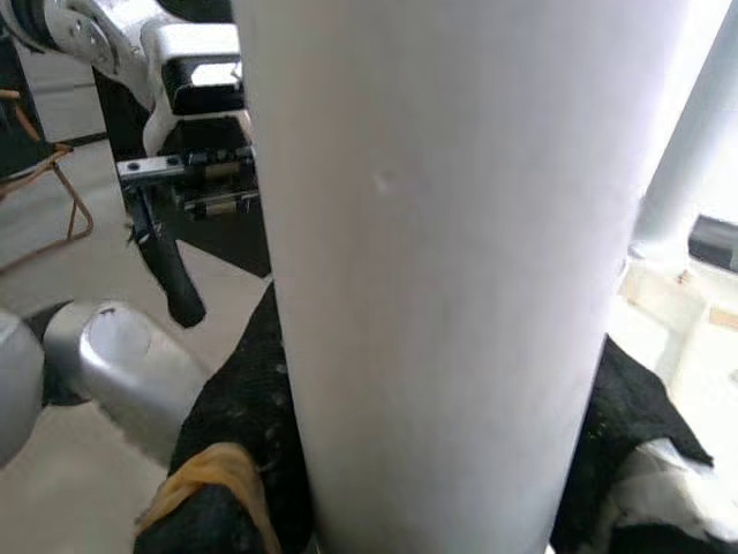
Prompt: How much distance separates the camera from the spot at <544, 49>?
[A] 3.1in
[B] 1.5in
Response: B

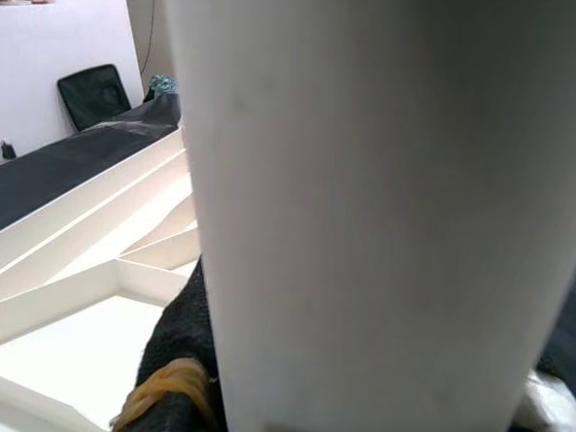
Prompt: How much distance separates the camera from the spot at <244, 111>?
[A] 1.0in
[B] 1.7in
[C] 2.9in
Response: B

